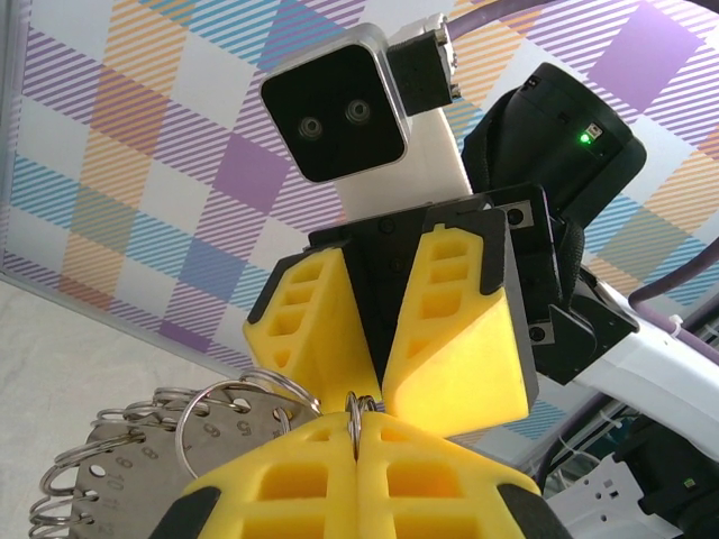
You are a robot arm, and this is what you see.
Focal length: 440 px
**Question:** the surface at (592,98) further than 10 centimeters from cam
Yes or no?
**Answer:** yes

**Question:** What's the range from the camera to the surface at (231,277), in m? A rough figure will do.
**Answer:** 0.69 meters

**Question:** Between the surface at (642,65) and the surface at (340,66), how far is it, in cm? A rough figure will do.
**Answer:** 53 centimeters

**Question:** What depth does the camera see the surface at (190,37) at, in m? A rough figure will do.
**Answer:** 0.53 meters

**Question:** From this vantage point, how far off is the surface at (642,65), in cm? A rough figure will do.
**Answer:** 50 centimeters

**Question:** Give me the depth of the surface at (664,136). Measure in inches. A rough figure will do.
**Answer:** 21 inches

